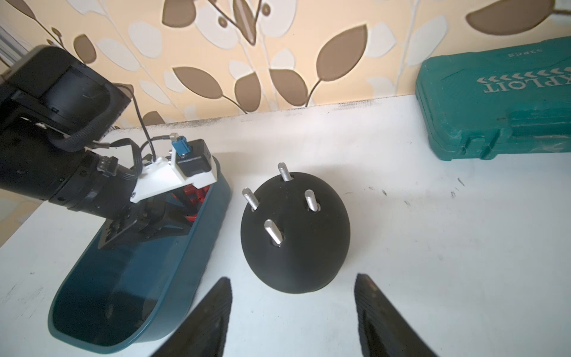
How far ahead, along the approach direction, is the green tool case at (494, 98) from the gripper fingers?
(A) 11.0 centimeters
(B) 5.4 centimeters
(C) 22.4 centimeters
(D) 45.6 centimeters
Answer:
(C) 22.4 centimeters
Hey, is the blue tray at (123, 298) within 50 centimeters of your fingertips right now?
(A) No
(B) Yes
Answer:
(B) Yes
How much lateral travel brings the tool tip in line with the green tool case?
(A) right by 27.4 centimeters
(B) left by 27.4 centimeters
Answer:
(A) right by 27.4 centimeters
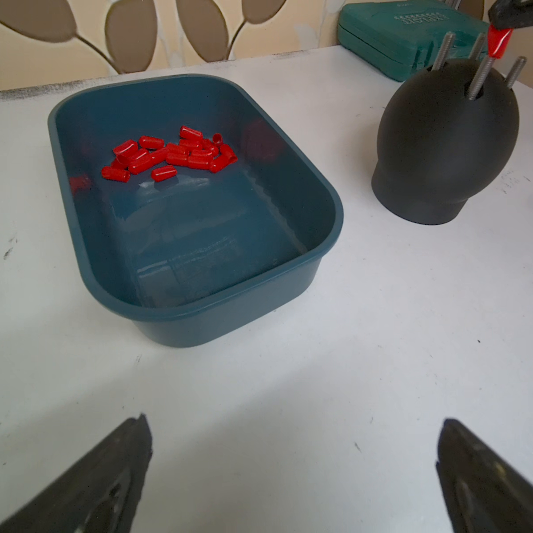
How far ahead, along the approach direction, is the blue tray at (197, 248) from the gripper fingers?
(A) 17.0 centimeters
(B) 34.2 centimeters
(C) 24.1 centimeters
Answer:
(A) 17.0 centimeters
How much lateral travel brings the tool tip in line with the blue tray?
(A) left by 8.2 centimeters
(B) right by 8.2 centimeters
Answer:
(A) left by 8.2 centimeters
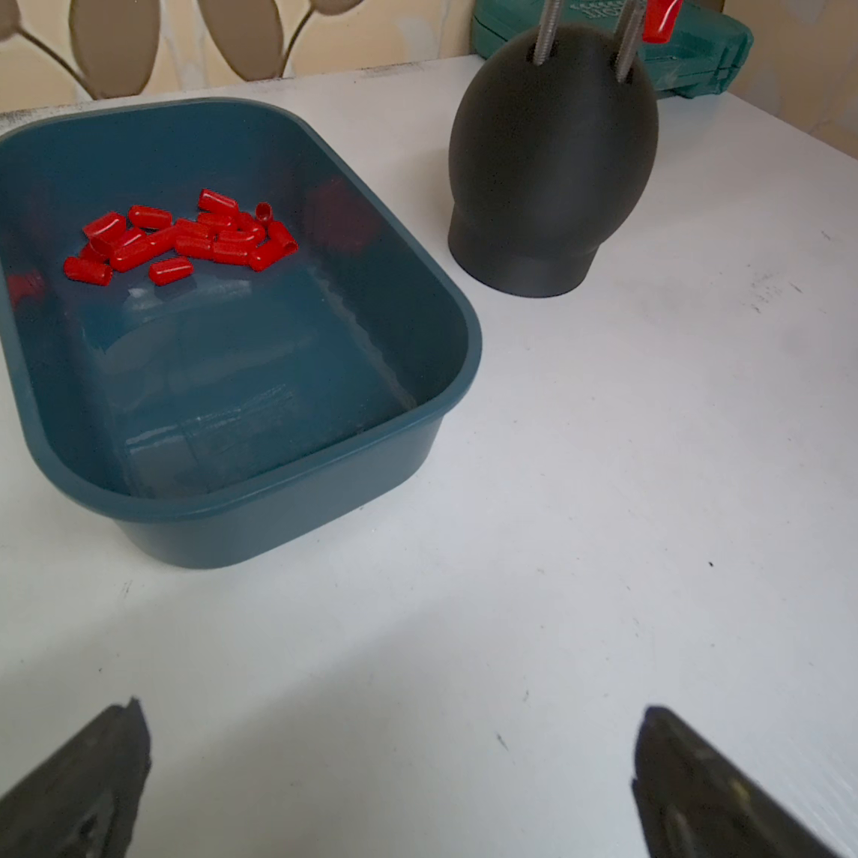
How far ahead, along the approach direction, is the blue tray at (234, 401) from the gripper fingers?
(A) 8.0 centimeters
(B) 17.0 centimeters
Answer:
(B) 17.0 centimeters
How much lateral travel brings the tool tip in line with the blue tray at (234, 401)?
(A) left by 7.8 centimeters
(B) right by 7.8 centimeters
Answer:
(A) left by 7.8 centimeters
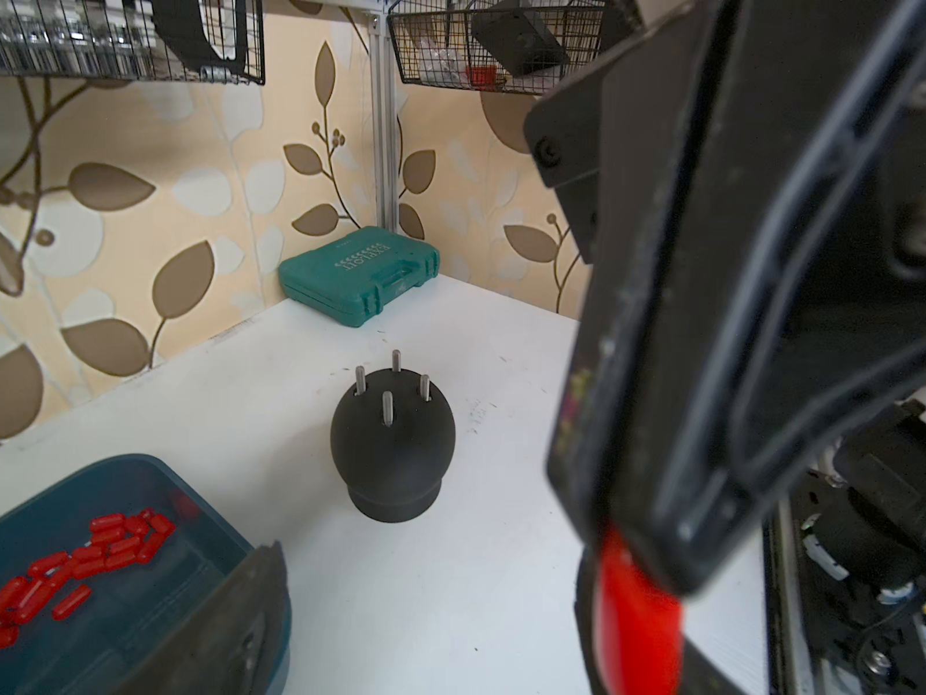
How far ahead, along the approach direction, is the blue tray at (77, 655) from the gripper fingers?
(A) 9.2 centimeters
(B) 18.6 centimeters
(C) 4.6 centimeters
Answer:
(A) 9.2 centimeters
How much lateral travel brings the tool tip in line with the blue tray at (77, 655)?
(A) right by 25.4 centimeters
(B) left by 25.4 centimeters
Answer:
(B) left by 25.4 centimeters
